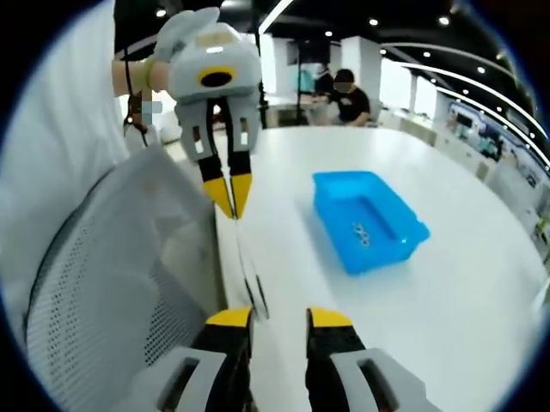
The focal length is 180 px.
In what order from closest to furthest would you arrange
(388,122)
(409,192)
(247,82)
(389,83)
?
(247,82), (409,192), (388,122), (389,83)

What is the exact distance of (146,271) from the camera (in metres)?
0.167

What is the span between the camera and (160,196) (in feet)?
0.727

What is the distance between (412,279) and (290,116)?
2.556 meters

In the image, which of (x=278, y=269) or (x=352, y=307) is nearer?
(x=352, y=307)

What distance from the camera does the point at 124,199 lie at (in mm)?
158

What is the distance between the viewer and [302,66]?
141.3 cm

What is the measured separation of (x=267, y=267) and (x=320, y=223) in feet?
0.365

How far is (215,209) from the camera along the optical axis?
1.044 feet

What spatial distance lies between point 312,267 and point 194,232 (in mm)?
182

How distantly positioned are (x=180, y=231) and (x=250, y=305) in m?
0.149

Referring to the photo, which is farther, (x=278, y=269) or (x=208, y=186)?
(x=278, y=269)

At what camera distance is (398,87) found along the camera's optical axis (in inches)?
120.47

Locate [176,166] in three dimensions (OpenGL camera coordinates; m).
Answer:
(-0.168, 0.087, -0.258)

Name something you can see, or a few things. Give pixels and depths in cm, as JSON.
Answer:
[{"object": "tweezers", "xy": [249, 292], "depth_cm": 19.5}]

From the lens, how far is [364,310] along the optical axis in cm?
16.8

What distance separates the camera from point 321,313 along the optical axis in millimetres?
92

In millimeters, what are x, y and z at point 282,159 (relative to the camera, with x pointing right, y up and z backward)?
(12, 160, -467)
